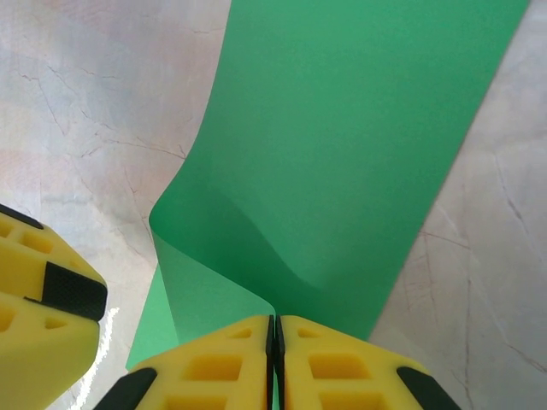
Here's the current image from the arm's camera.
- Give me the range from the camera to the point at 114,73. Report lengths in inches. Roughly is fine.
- Approx. 7 inches.
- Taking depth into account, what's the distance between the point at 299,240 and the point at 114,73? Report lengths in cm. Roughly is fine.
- Approx. 14 centimetres.
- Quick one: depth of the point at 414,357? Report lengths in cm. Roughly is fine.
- Approx. 9 centimetres.
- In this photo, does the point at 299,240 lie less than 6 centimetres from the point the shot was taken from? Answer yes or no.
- No.
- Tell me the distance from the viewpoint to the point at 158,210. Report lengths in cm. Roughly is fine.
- Approx. 16 centimetres.
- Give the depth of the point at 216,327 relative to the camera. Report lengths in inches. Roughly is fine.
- Approx. 5 inches.
